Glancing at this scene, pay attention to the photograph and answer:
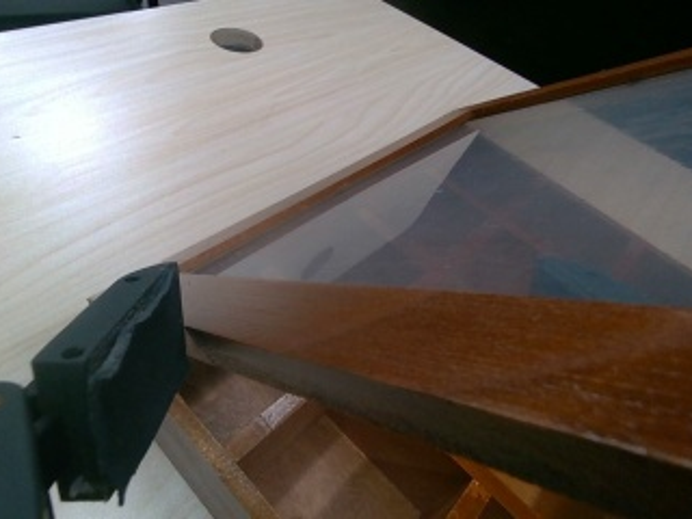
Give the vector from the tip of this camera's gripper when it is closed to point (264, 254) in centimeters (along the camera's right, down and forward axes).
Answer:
(-3.8, -1.0, 10.0)

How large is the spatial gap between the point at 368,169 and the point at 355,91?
186 mm

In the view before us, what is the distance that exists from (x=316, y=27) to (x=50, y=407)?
51.4 cm

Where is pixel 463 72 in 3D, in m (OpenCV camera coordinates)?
(0.125, -0.200, 0.512)

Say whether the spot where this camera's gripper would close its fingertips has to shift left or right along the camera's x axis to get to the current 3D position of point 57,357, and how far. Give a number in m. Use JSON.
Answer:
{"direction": "left", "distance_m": 0.042}

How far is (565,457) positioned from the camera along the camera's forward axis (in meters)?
0.047

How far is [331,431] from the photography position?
20.6cm

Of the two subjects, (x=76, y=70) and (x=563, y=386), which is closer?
(x=563, y=386)

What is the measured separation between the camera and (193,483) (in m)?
0.176

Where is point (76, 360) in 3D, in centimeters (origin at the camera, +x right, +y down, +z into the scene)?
(-3.8, 1.4, 6.3)

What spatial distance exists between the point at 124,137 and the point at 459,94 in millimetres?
321

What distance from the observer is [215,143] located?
0.327 metres

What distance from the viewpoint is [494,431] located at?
5.2 cm

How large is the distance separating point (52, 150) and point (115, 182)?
0.050m

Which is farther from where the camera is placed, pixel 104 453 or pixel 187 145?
pixel 187 145

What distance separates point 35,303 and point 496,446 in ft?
0.763

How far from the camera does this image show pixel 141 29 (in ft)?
1.342

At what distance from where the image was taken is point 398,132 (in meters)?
0.398

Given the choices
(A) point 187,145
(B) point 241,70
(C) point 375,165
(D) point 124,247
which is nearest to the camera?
(D) point 124,247

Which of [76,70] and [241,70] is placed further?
[241,70]

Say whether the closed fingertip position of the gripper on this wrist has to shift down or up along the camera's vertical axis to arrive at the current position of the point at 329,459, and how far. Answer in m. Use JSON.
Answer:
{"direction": "down", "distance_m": 0.077}

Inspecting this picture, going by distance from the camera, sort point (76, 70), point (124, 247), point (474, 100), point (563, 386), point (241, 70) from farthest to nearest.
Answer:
point (474, 100) > point (241, 70) > point (76, 70) > point (124, 247) > point (563, 386)

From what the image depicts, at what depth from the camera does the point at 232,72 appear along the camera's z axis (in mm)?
397

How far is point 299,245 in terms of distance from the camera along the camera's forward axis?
0.218m

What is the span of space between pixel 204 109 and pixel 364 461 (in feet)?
0.908

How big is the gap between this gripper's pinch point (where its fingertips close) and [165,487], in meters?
0.129

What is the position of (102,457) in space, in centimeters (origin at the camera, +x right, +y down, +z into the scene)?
(-3.5, 2.8, 6.4)
